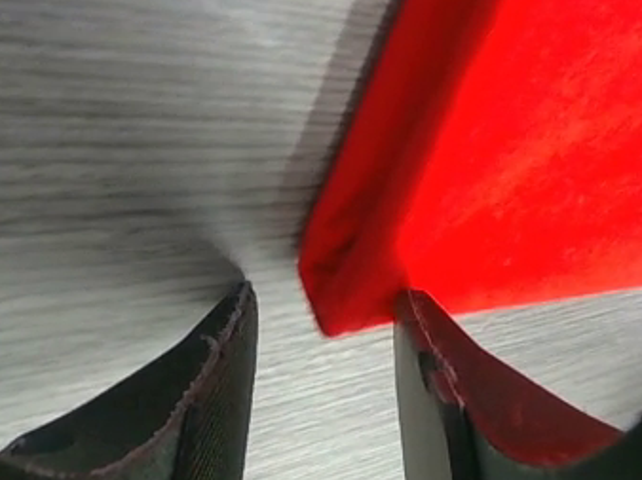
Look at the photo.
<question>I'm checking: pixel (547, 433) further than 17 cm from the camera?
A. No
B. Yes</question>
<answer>A</answer>
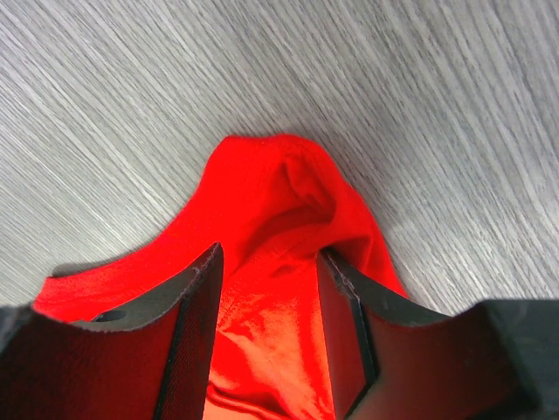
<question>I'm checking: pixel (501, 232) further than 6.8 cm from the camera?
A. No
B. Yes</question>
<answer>B</answer>
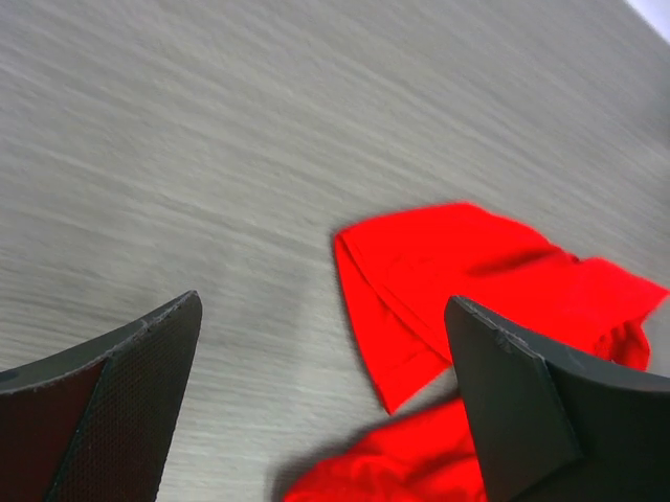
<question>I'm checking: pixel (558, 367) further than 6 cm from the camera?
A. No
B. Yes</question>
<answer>B</answer>
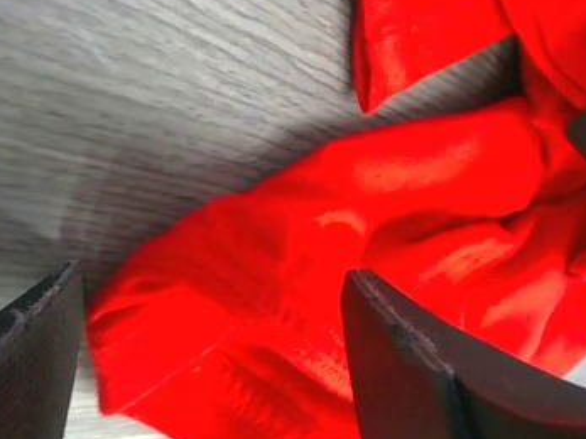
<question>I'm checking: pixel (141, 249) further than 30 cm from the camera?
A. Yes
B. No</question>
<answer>B</answer>
